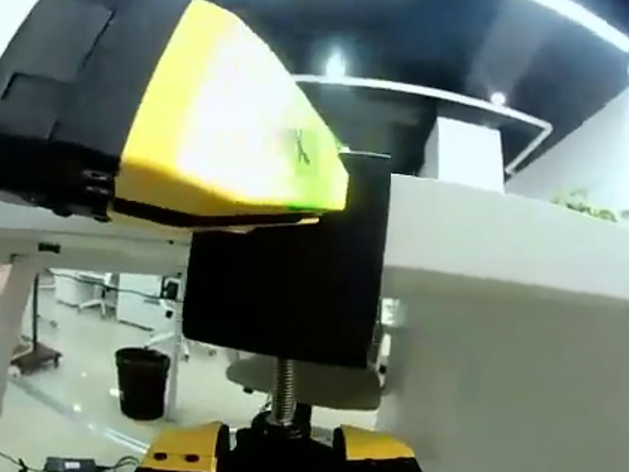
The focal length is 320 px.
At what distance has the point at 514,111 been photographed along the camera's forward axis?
2932mm

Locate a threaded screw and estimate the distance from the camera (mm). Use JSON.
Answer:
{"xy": [283, 388], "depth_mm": 87}

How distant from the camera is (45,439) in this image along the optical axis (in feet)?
2.131

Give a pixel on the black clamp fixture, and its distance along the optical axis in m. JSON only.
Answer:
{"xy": [286, 279], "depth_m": 0.071}

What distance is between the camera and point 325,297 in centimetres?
7.0

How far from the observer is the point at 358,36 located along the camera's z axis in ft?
8.626

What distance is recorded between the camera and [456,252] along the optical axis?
0.072m

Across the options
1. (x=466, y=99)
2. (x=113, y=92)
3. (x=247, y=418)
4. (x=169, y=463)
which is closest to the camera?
(x=113, y=92)

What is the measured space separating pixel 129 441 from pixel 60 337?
63.25 inches

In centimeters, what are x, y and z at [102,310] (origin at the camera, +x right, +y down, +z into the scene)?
(-252.2, 84.1, 306.9)

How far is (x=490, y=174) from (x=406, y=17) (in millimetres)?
1930

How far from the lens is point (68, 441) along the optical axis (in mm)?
712

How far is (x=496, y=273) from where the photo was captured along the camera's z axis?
0.232 ft

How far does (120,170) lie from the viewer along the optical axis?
1.31 inches

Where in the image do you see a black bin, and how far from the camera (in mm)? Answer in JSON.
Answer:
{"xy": [140, 381], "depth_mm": 1124}

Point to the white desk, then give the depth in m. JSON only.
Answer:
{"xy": [511, 252], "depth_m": 0.071}

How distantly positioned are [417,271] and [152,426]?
4.838ft

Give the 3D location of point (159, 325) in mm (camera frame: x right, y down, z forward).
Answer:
(-1474, 837, 2656)

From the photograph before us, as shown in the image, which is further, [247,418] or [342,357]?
[247,418]

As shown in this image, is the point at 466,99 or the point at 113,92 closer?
the point at 113,92

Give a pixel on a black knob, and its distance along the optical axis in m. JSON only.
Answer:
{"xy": [277, 465], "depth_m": 0.077}

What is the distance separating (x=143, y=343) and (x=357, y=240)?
282.7 cm
